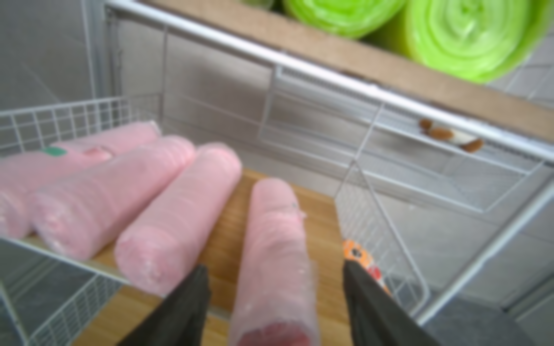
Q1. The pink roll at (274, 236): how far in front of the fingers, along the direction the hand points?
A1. about 4.0cm

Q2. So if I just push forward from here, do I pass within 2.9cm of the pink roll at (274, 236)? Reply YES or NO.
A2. YES

